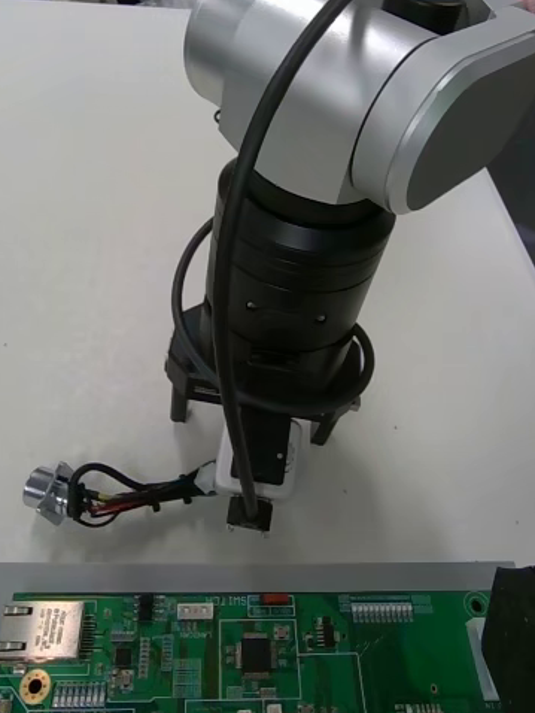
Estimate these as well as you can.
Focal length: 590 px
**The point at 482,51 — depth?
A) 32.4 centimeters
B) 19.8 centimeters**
B

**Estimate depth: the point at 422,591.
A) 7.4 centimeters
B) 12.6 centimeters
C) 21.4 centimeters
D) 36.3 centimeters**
C

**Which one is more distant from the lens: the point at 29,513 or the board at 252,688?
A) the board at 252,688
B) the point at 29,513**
B

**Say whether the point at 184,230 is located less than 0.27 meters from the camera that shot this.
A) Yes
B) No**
B

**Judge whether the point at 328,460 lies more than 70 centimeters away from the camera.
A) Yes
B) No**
B

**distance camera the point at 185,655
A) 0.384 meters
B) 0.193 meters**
B

